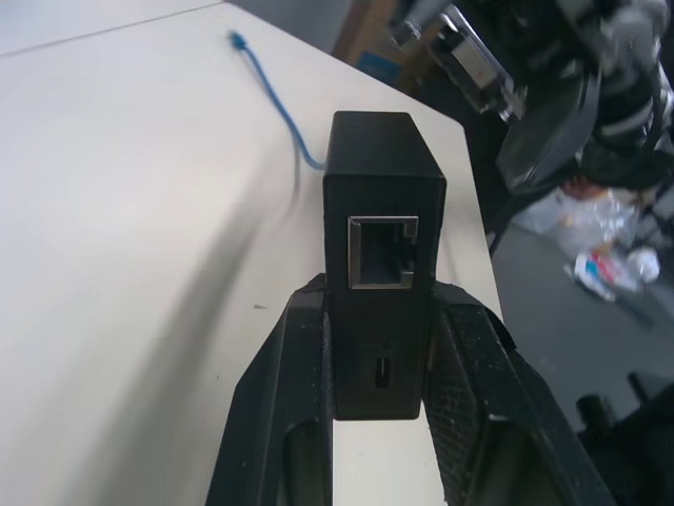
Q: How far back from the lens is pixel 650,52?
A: about 173 mm
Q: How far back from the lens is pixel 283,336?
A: about 72 mm
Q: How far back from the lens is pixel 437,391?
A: about 77 mm
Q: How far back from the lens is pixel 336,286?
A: about 79 mm
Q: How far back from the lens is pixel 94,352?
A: about 163 mm
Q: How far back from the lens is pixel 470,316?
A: about 74 mm
